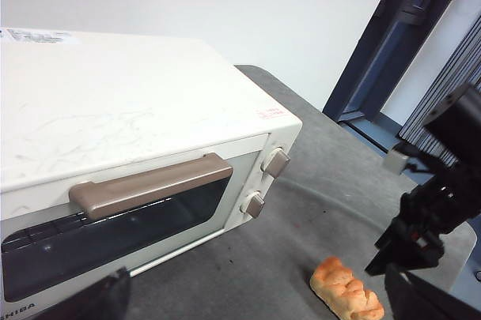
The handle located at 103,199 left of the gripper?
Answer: Yes
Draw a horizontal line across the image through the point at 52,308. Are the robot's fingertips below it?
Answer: No
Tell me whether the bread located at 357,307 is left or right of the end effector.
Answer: Right
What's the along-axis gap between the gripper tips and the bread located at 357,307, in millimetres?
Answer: 280mm
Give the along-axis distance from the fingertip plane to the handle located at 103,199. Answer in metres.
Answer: 0.120m
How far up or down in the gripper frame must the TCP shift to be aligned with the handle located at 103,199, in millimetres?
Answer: 20mm down
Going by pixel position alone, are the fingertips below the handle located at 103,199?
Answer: Yes
